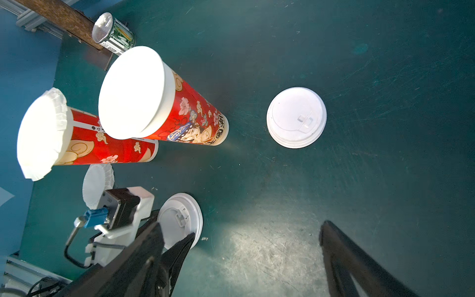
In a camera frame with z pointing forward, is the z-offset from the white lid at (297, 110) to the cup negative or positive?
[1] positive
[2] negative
2

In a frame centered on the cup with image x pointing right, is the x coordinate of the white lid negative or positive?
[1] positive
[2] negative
1

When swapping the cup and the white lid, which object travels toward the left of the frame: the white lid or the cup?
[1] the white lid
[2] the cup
1

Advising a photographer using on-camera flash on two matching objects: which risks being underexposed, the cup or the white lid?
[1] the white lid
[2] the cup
1

